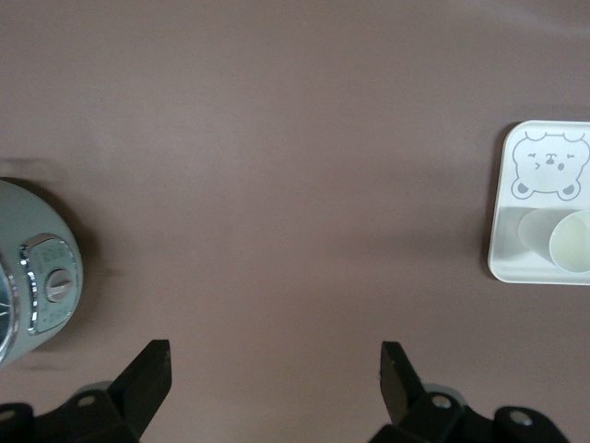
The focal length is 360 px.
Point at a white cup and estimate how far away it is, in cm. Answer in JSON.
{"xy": [558, 234], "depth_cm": 41.0}
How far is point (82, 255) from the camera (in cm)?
52.0
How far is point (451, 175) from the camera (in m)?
0.487
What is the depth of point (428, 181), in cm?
48.9
